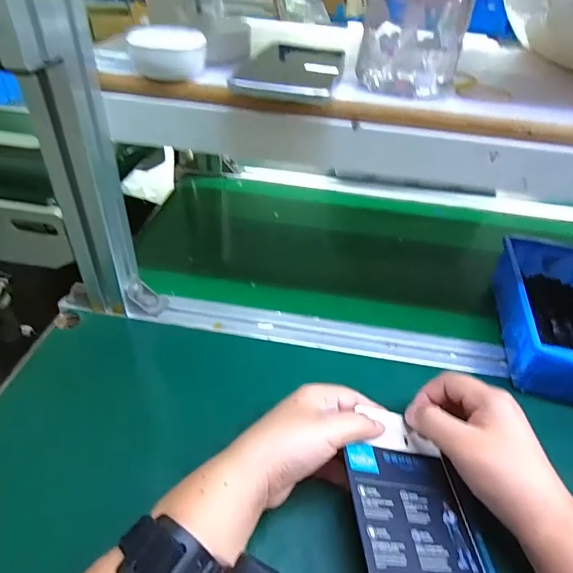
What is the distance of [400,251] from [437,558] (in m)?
0.540

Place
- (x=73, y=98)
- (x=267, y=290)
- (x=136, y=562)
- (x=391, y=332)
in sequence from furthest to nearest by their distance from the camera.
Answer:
(x=267, y=290)
(x=391, y=332)
(x=73, y=98)
(x=136, y=562)

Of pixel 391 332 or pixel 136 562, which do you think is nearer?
pixel 136 562

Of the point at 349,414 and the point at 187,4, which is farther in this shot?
the point at 187,4

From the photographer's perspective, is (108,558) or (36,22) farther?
(36,22)

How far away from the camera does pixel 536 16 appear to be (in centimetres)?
43.8

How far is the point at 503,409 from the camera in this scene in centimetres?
29.3

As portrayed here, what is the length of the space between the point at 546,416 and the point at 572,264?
193 mm

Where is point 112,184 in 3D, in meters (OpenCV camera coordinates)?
(-0.155, -0.091, 0.377)

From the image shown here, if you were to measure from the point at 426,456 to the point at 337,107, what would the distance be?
28.0 centimetres

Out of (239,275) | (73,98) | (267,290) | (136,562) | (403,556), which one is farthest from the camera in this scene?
(239,275)

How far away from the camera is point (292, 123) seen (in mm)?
337

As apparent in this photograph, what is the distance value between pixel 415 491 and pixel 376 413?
0.195ft

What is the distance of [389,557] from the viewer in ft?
0.834

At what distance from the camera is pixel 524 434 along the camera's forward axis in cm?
28.7

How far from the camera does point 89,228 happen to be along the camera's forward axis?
38.4 centimetres

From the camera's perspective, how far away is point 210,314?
471mm

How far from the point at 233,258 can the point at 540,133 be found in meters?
0.613

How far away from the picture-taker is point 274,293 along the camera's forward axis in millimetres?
512

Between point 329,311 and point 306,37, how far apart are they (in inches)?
11.50

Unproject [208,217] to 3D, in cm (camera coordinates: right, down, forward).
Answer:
(-15.2, -13.6, 82.5)

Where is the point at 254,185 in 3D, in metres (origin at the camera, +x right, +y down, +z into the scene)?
(-0.055, -0.171, 0.717)

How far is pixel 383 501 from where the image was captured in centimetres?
28.1
